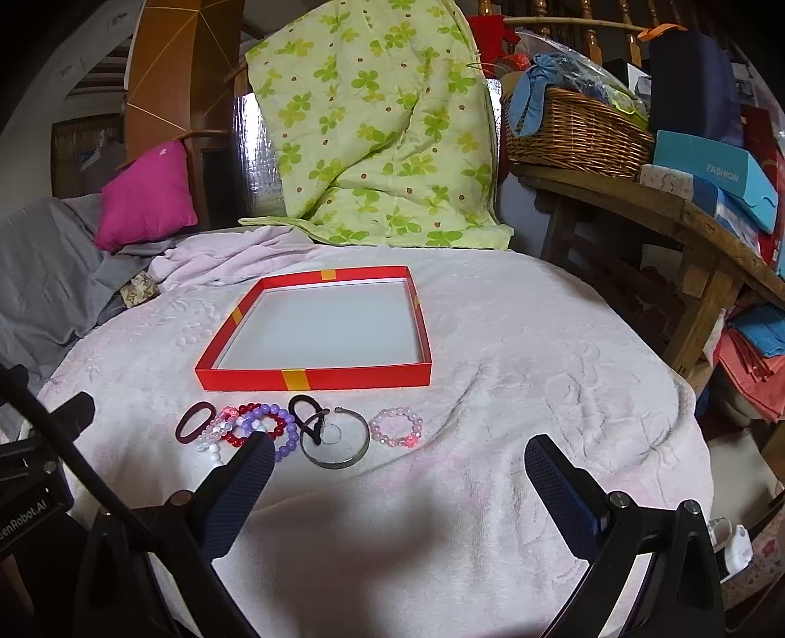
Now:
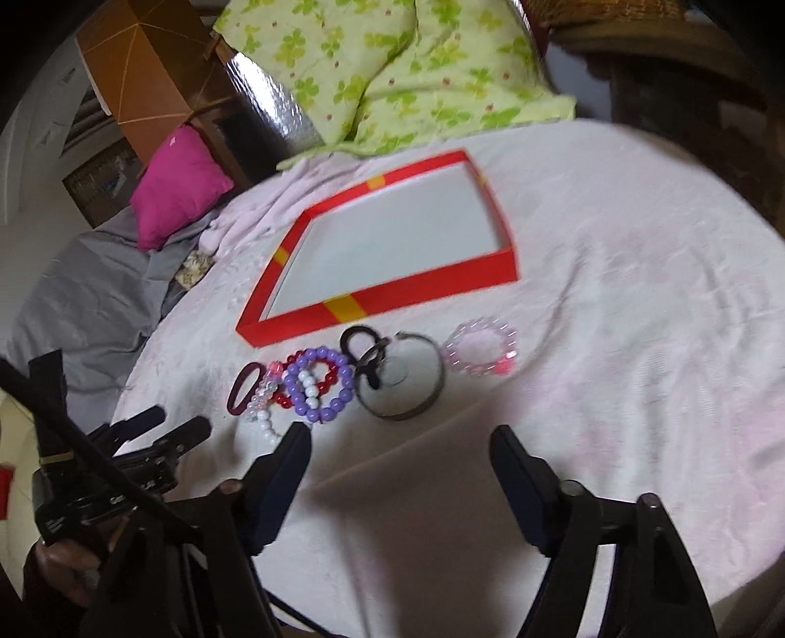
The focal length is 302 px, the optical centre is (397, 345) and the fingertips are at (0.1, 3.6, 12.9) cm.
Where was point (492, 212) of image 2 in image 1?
[419, 330]
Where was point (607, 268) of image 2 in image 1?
[497, 384]
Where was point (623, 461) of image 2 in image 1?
[493, 507]
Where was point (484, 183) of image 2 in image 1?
[418, 304]
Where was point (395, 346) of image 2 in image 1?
[332, 416]
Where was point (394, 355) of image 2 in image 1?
[332, 423]
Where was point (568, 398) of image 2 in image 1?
[455, 467]
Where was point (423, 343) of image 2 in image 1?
[354, 418]
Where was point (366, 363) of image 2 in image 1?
[310, 425]
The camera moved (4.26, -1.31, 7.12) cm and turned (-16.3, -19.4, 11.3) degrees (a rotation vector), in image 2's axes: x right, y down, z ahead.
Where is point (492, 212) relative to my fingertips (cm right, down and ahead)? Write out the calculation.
Same point in image 1: (419, 330)
Lens distortion: too large to triangulate
Estimated depth: about 25.7 cm
Right of the camera: about 9.1 cm
Down from the camera: about -12.7 cm
From the fingertips = (right, down, depth) - fingertips = (9.1, -12.7, 25.7) - (0.1, 3.6, 12.9) = (9.0, -16.3, 12.8) cm
Between the fingers? no
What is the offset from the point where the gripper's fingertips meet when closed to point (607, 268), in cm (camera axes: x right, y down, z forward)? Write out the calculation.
Same point in image 1: (497, 384)
Lens distortion: too large to triangulate
Estimated depth: about 18.6 cm
Right of the camera: about 16.2 cm
Down from the camera: about -6.0 cm
From the fingertips = (right, down, depth) - fingertips = (16.2, -6.0, 18.6) - (0.1, 3.6, 12.9) = (16.1, -9.6, 5.7) cm
Between the fingers? no
